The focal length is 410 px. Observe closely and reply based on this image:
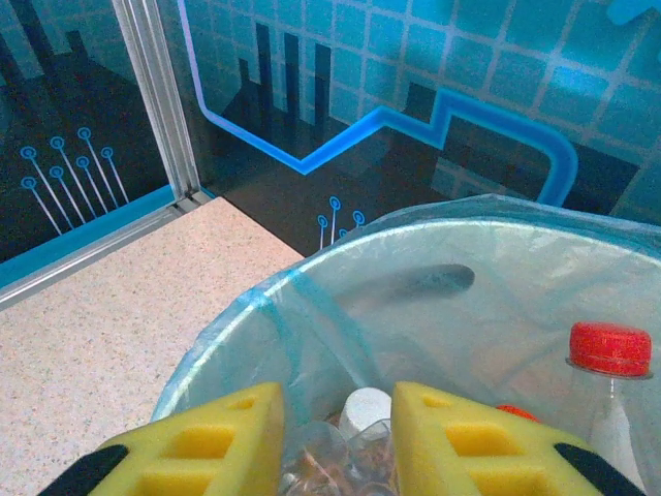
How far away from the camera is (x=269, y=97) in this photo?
46.5cm

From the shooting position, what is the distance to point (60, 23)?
487 mm

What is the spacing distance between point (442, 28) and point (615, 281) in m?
0.210

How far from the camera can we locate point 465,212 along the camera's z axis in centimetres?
19.4

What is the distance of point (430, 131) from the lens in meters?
0.341

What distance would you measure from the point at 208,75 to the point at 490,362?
1.594 feet

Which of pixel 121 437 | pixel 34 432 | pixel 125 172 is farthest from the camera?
pixel 125 172

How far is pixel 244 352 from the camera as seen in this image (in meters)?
0.153

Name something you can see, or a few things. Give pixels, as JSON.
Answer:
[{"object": "white-capped clear bottle", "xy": [365, 411]}]

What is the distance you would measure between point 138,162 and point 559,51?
61.0cm

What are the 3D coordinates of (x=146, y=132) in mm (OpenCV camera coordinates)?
(-295, -189, 637)

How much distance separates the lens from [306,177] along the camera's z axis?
0.494 metres

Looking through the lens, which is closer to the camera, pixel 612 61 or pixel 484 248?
pixel 484 248

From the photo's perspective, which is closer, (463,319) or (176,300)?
(463,319)

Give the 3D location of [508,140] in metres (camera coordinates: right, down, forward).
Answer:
(0.131, -0.083, 0.298)

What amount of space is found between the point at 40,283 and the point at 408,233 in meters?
0.578

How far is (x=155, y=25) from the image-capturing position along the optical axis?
537mm

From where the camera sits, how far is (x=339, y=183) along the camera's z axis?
45.6 cm
